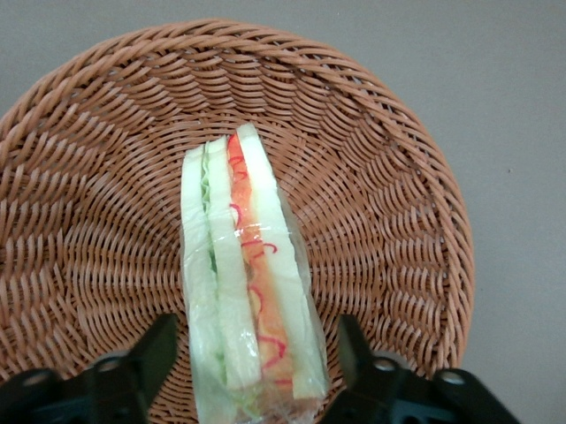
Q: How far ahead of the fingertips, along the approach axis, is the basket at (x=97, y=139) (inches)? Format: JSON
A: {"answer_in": 2.5}
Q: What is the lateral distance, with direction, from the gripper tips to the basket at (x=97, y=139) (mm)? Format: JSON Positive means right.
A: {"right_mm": -103}
